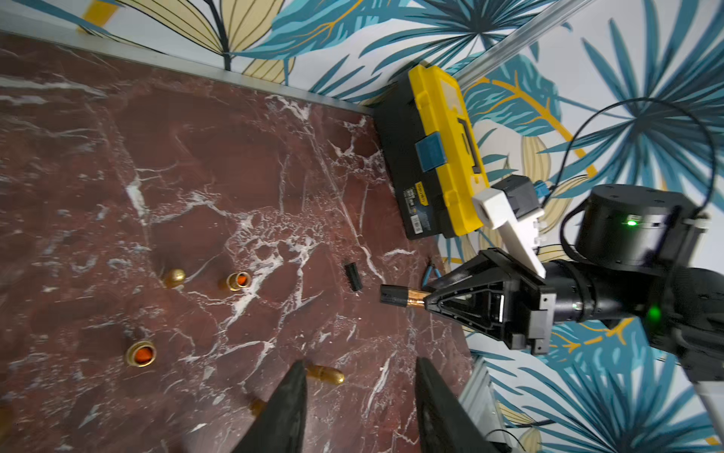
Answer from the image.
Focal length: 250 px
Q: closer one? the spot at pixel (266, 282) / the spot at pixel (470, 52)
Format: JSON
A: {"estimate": "spot at pixel (266, 282)"}
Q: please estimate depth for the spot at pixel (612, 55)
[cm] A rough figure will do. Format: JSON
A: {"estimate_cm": 51}
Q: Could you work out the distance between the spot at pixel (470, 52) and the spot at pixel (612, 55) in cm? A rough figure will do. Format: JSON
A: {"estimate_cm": 27}
